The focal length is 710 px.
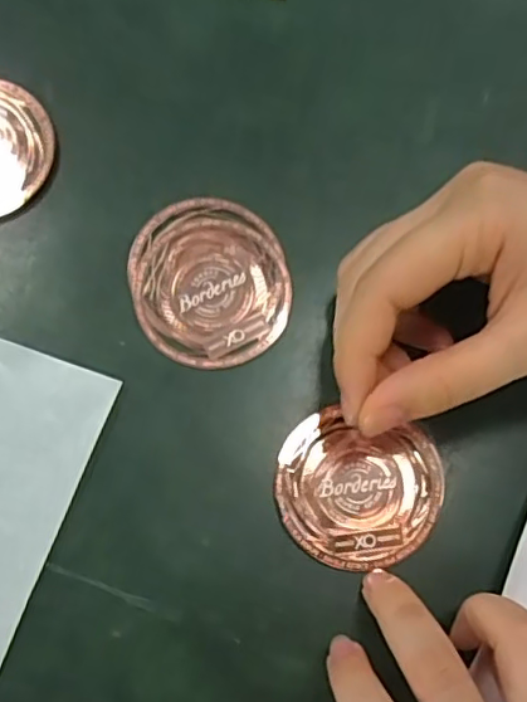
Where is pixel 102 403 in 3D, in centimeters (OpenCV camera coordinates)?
(-6.1, 2.1, 26.7)

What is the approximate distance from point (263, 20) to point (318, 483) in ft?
0.67

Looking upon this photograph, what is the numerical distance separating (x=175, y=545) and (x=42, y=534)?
49 mm

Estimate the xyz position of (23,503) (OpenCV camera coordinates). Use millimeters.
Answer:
(-88, 57, 252)

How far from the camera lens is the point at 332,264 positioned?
296 mm

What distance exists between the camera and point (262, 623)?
0.787ft

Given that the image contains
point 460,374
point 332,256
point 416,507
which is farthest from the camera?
point 332,256

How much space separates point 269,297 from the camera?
287mm

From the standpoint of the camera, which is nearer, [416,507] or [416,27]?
[416,507]

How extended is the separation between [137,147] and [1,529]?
16.3 centimetres

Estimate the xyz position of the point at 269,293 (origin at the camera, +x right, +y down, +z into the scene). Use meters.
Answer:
(0.002, -0.020, 0.287)

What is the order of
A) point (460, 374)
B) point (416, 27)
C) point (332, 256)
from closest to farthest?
point (460, 374) → point (332, 256) → point (416, 27)

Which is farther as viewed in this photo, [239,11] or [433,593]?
[239,11]

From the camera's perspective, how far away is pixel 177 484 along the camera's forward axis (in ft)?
0.85

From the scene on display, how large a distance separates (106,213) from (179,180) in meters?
0.03

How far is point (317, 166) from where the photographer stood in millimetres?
312

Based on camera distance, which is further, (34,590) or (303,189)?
(303,189)

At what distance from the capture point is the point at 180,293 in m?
0.29

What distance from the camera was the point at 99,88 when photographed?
0.32 meters

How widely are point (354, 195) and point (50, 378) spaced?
143 millimetres

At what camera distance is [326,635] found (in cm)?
23.8

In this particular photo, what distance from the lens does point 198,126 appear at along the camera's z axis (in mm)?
316

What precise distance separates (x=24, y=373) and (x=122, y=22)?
0.522 ft
